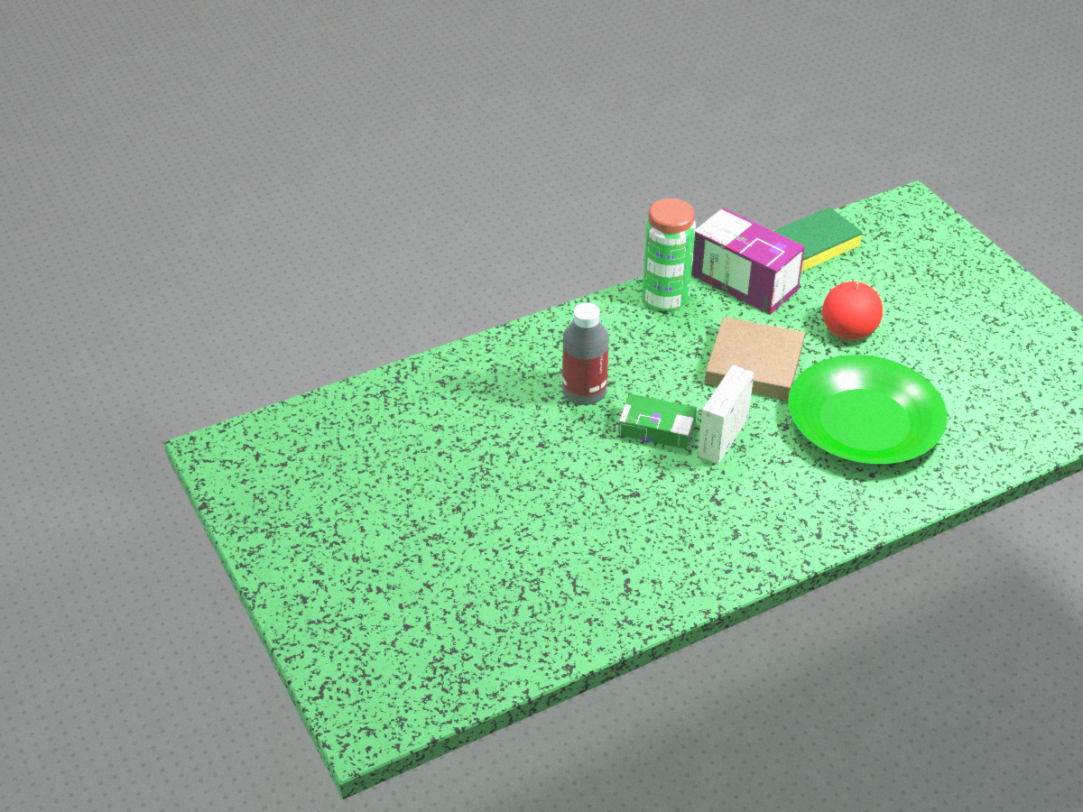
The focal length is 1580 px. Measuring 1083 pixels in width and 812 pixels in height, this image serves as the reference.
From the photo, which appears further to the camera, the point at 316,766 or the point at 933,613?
the point at 933,613

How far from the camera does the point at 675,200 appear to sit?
6.475ft

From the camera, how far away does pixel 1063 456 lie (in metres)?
1.85

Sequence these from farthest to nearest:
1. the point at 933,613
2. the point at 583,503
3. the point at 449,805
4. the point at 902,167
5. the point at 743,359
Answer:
the point at 902,167 > the point at 933,613 > the point at 449,805 > the point at 743,359 > the point at 583,503

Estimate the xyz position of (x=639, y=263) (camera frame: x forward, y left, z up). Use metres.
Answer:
(3.306, -0.205, 0.298)

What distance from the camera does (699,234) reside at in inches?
80.17

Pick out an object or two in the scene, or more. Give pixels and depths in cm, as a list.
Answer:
- sponge (822, 235): 211.3 cm

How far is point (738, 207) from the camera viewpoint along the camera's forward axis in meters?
3.45

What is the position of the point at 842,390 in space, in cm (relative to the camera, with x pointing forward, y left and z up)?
(192.5, -36.7, 1.9)

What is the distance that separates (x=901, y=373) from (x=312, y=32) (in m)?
2.46

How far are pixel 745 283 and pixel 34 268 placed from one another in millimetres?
1829

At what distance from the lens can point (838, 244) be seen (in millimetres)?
2106

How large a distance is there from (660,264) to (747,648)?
853 mm

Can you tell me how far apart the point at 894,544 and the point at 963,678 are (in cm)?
87.4

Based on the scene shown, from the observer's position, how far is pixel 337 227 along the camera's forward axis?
3392mm

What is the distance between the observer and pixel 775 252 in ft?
6.59

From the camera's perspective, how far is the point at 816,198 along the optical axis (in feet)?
11.40

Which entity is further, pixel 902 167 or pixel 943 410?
pixel 902 167
